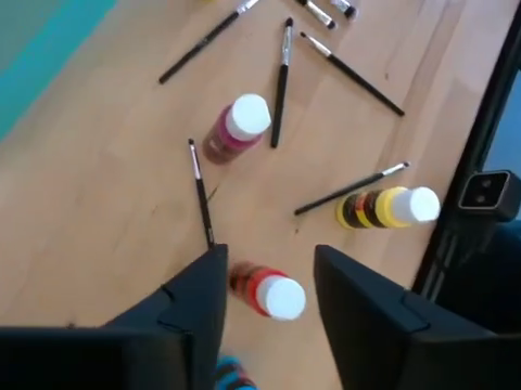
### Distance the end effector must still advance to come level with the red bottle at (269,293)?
9.3cm

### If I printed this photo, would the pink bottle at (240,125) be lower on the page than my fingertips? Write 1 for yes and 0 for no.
0

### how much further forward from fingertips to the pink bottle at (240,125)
13.3cm

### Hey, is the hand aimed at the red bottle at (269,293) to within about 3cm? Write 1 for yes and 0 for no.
0

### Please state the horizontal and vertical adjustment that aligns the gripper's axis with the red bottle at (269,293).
1.0cm to the right and 7.8cm down

